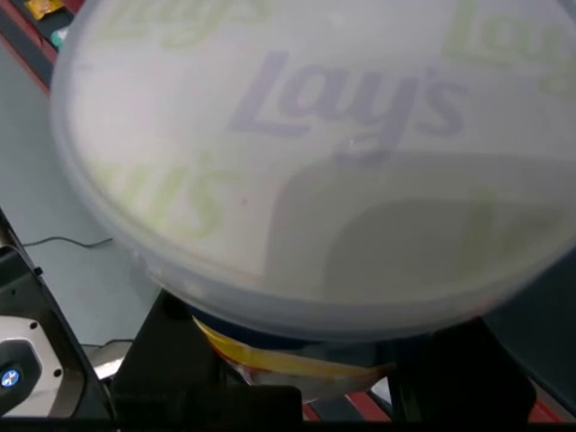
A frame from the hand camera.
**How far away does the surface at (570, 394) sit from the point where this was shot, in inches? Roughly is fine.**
10 inches

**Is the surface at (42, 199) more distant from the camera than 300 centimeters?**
no

